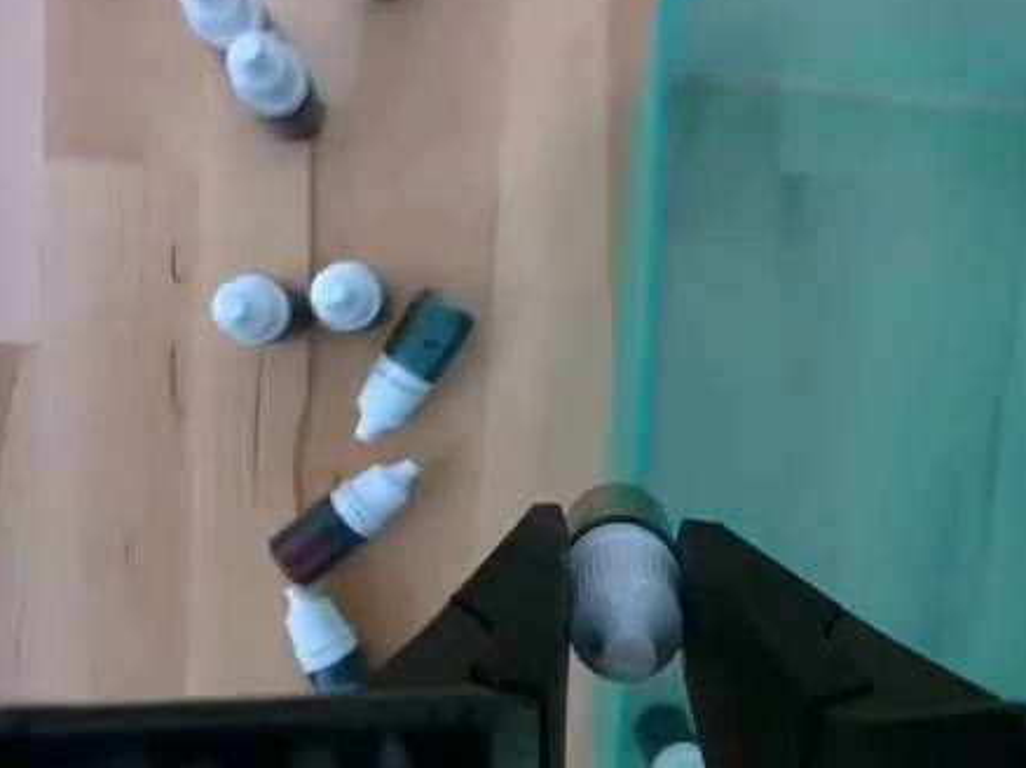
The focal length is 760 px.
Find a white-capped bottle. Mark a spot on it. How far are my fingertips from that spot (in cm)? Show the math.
Where the fingertips would meet: pixel (632, 545), depth ≈ 11.0 cm
White-capped bottle: pixel (270, 80), depth ≈ 18.5 cm
Ahead = object depth - fingertip depth = 18.5 - 11.0 = 7.5 cm
Right of the fingertips ≈ -8.2 cm
Down from the fingertips ≈ -10.1 cm
Straight-line distance = √(ahead² + right² + down²) = √(7.5² + (-8.2)² + (-10.1)²) = 15.0 cm
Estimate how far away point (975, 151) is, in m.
0.248
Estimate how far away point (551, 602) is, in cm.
7.5
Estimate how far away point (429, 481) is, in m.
0.238
